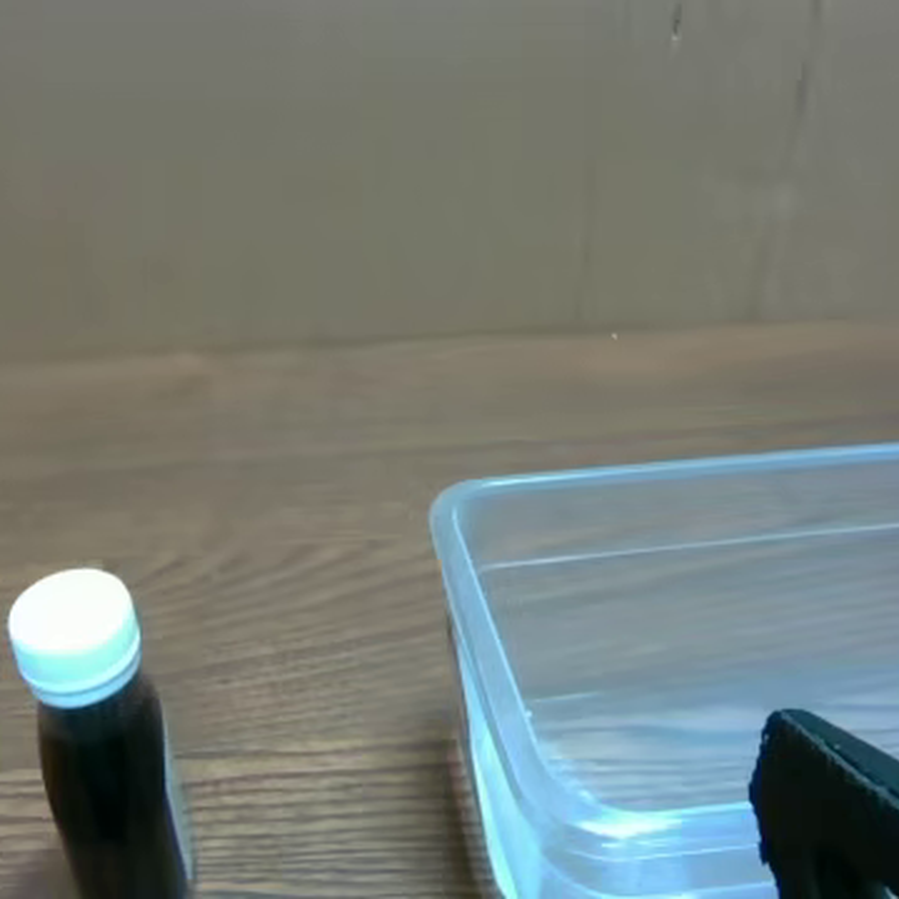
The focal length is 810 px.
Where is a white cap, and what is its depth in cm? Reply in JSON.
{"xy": [71, 620], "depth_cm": 19.6}
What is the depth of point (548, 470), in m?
0.46
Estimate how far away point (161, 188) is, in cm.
55.6
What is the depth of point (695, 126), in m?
0.57
